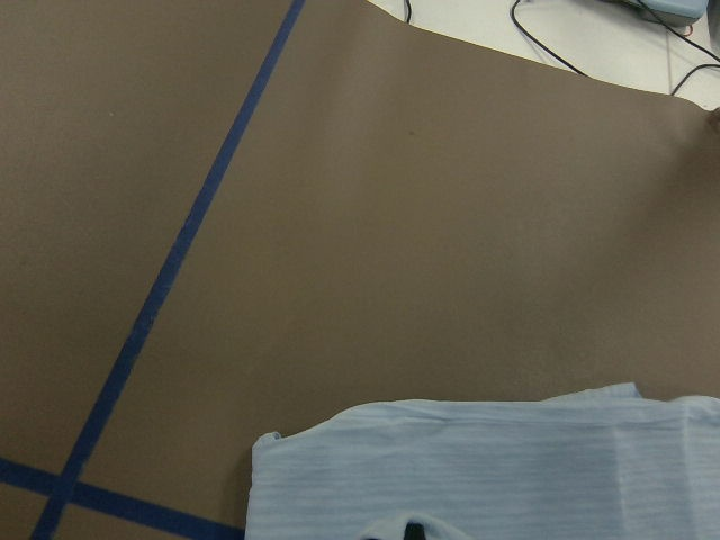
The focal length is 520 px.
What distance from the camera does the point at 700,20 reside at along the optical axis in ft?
2.218

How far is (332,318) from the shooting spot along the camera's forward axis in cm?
31.4

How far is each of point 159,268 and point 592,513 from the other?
11.04 inches

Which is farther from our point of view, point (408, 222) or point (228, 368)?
point (408, 222)

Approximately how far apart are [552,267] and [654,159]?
144mm

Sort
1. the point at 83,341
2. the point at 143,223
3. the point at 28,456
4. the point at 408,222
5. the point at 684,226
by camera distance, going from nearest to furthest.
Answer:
the point at 28,456 → the point at 83,341 → the point at 143,223 → the point at 408,222 → the point at 684,226

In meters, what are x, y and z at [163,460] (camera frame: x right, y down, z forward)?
(-0.100, 0.096, 0.267)

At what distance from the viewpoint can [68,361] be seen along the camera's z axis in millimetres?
283

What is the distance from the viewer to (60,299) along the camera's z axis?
11.73 inches

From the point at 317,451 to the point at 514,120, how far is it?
0.953ft

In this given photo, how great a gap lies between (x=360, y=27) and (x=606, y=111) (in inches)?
8.40

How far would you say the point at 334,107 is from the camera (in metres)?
0.390

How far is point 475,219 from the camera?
36.2 centimetres

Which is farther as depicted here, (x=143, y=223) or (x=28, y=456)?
(x=143, y=223)

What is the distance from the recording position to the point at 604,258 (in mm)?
361

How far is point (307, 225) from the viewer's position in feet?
1.120

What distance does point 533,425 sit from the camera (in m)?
0.299

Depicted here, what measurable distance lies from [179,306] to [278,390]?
0.253 ft

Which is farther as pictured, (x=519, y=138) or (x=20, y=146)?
(x=519, y=138)

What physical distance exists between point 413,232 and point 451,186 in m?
0.050

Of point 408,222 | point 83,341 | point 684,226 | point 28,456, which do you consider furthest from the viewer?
point 684,226

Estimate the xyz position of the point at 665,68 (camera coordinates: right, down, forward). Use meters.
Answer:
(0.368, -0.248, 0.629)

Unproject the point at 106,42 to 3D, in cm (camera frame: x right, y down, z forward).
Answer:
(-19.0, -17.3, 39.0)
